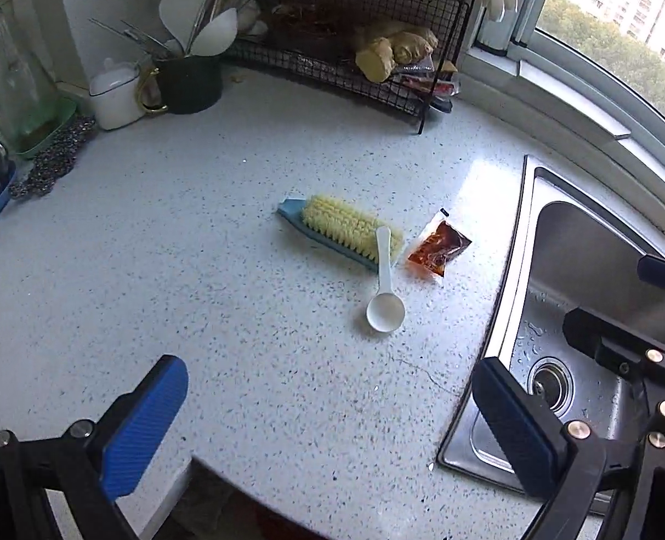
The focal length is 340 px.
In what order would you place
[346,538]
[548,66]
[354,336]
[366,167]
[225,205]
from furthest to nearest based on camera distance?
[548,66]
[366,167]
[225,205]
[354,336]
[346,538]

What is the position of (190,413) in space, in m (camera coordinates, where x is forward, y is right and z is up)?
(0.211, -0.102, -0.104)

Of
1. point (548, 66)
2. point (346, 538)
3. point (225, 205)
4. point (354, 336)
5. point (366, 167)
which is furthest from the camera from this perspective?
point (548, 66)

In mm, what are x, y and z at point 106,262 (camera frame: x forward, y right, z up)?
(261, -211, 5)

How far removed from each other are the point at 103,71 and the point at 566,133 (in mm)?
662

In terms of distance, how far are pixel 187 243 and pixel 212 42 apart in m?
0.21

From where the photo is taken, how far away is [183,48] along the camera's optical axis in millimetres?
332

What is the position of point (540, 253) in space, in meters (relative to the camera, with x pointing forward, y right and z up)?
(0.457, 0.328, 0.024)

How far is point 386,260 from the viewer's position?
25.9 cm

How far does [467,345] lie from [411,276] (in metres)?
0.08

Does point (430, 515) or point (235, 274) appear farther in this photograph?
point (235, 274)

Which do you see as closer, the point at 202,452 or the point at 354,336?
the point at 202,452

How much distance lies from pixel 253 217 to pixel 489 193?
261 millimetres

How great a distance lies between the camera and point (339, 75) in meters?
0.38

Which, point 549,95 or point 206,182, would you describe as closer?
point 206,182

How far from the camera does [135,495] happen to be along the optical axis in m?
0.17

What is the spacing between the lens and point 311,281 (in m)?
0.27

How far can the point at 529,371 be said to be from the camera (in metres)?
0.45

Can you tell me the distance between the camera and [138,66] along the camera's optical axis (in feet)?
1.04

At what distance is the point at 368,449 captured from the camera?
0.21 meters

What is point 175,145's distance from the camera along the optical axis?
342 millimetres

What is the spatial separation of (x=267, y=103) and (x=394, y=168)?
0.629 ft

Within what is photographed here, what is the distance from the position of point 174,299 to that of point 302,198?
15.1 cm
